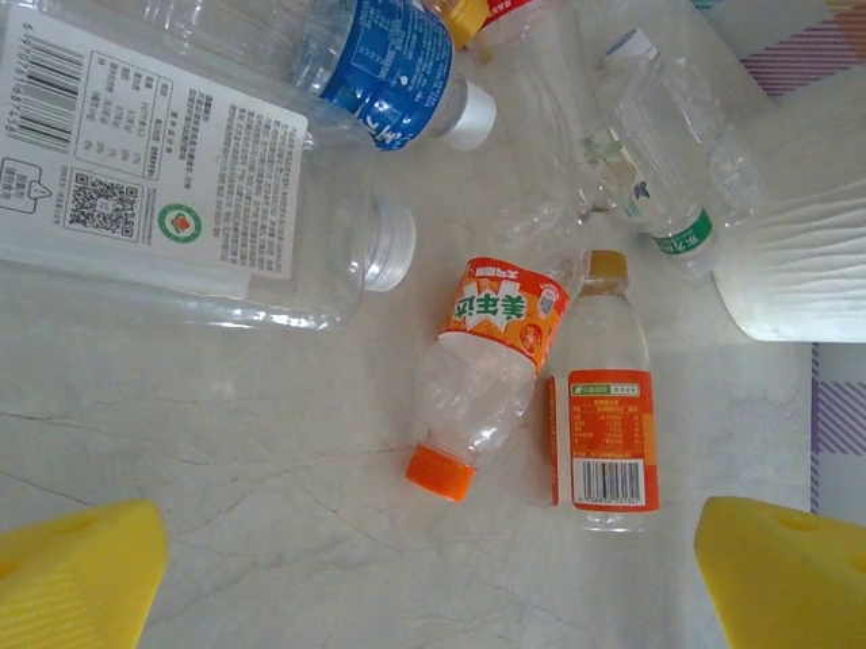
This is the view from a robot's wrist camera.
If the arm reached for the image centre instead of the gold-capped bottle at 609,421, which way would it be off from the gold-capped bottle at 609,421, right or left?
Answer: left
In the camera image, does the gold-capped bottle at 609,421 fail to be on the gripper's left?
Answer: yes
